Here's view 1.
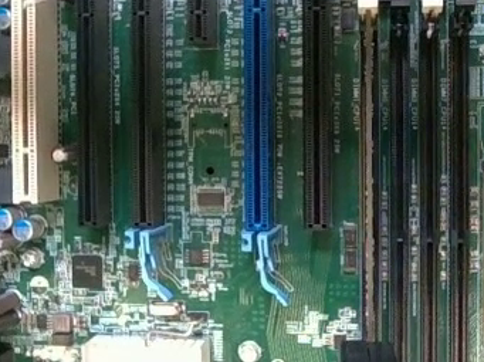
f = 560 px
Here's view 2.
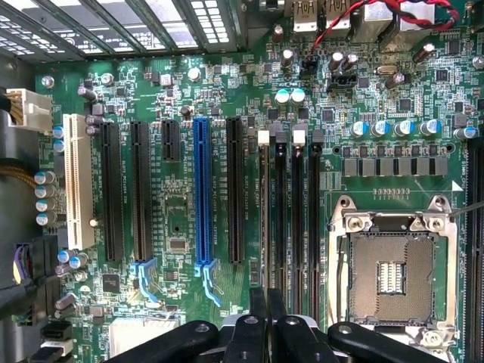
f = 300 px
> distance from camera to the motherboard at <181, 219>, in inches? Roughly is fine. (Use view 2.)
8 inches.
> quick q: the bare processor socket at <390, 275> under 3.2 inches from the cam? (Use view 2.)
No.
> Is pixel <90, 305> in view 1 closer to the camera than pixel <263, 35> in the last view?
No.
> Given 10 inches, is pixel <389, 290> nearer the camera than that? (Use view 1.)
Yes.
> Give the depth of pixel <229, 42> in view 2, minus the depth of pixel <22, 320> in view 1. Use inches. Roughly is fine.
-2 inches.
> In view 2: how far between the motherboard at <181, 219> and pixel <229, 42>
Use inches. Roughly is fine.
4 inches.
